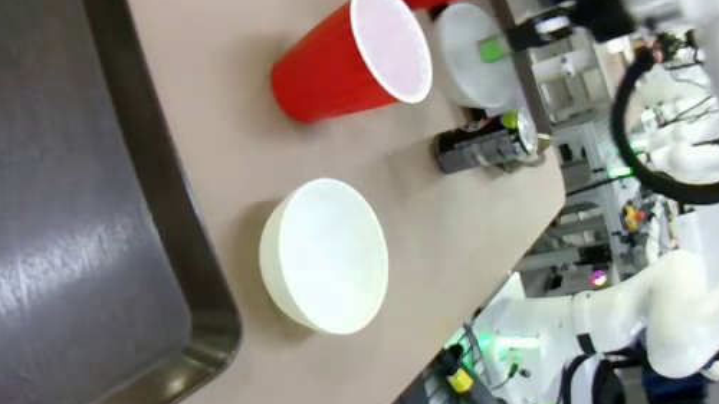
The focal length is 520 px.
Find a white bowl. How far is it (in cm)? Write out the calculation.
Position in the image: (322, 242)
Endpoints: (324, 178), (324, 331)
Size in pixels = 331 − 178 = 153 px
Physical size ≈ 10.8 cm
Distance from the camera = focal length × physical size ÷ size in pixels = 520 × 10.8 ÷ 153 = 36.7 cm
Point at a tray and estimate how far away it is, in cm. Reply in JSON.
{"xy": [69, 299], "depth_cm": 25.6}
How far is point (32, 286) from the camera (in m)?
0.240
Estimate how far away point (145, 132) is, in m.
0.299
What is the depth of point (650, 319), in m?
0.746
